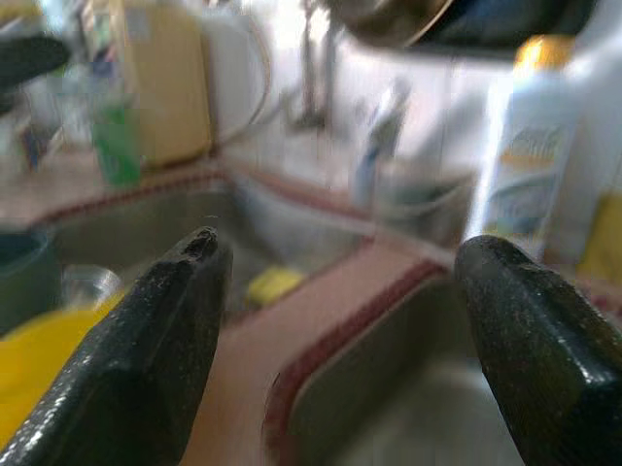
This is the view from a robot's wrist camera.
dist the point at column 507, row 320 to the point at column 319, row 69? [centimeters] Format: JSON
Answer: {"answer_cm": 60.0}
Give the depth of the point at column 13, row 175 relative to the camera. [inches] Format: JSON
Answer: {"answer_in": 28.6}
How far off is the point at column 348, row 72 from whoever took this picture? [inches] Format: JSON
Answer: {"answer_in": 22.9}
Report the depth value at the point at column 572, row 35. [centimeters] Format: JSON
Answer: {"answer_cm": 38.3}
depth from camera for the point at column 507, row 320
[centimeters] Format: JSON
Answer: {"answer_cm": 7.4}
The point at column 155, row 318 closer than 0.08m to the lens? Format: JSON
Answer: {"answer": true}
